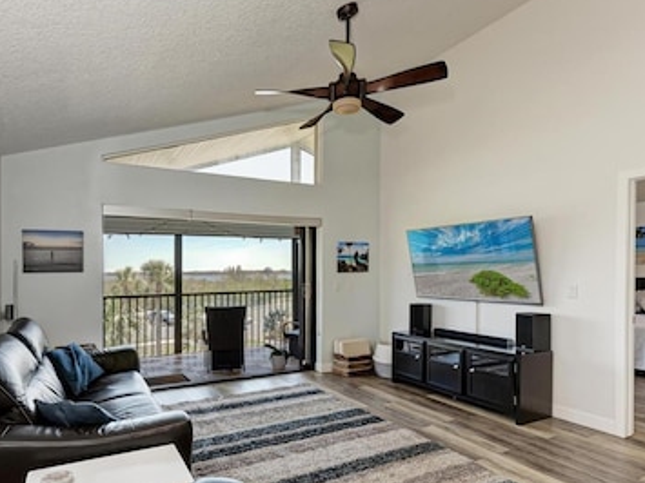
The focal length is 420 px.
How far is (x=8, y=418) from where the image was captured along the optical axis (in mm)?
1543

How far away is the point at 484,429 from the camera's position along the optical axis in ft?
11.5

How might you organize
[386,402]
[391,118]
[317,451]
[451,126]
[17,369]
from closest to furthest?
[17,369]
[317,451]
[391,118]
[386,402]
[451,126]

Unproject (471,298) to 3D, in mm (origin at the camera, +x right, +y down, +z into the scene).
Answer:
(1494, 627, 4554)

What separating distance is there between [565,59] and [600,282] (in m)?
1.92

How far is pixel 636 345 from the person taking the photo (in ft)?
17.6

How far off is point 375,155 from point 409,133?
1.86ft

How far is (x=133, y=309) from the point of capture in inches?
209

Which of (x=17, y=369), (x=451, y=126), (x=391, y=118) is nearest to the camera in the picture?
(x=17, y=369)

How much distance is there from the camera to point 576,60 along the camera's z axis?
3.93 metres

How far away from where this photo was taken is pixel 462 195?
477 cm

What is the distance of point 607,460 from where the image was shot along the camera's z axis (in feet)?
9.94

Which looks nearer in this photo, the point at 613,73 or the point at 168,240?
the point at 613,73

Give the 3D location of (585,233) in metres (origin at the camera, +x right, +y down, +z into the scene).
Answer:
(2.14, -0.04, 3.81)

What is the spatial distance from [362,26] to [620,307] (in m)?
2.93

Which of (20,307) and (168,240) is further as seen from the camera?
(168,240)

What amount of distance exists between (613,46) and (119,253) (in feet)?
17.2

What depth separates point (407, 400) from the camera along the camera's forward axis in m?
4.20

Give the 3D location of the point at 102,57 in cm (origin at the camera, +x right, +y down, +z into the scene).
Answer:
(-129, -106, 236)

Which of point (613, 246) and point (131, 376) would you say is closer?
point (131, 376)

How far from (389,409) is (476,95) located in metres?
3.30

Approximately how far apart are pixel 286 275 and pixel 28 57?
15.5 ft

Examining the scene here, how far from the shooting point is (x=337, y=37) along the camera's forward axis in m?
3.29
